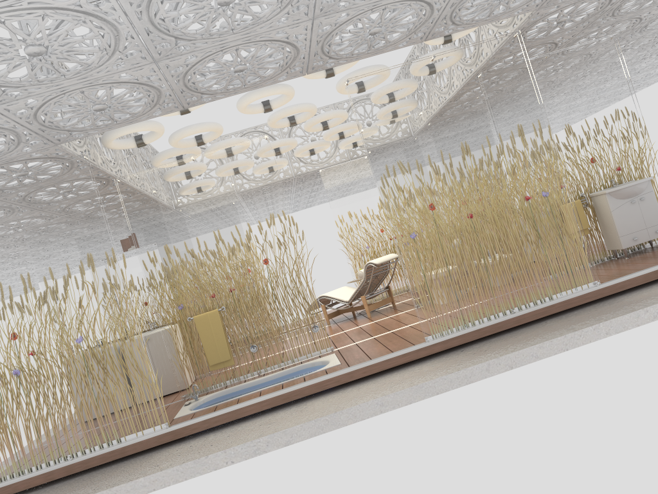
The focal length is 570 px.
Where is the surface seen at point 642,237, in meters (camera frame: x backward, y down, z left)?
(-6.57, -0.11, -3.62)

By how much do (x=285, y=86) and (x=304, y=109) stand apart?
3.48ft

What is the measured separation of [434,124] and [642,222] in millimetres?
2971

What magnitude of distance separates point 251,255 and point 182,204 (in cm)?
96

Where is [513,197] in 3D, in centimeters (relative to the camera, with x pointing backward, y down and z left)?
(-549, -48, -177)

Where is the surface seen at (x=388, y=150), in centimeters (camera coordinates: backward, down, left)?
(-542, -92, -56)

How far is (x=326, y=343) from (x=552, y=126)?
375 cm

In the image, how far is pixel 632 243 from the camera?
21.5 ft

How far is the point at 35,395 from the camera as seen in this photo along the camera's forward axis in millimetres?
5076

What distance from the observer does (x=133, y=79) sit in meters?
4.39

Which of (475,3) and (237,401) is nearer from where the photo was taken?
(475,3)

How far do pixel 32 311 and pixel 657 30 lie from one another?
905 centimetres

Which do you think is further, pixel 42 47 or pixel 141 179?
pixel 141 179

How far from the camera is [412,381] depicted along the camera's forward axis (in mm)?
4805

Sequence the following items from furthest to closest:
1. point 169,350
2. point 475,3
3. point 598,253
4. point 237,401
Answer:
point 598,253 → point 169,350 → point 237,401 → point 475,3

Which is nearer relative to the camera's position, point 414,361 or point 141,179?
point 414,361

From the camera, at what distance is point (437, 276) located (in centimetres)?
540

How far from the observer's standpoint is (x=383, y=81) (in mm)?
5439

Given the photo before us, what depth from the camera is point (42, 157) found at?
5.53 meters

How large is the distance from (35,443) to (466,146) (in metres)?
4.78

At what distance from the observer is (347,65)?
6.34 metres

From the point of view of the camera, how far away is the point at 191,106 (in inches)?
212

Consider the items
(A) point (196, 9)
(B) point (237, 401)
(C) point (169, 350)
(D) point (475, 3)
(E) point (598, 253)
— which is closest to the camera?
(A) point (196, 9)
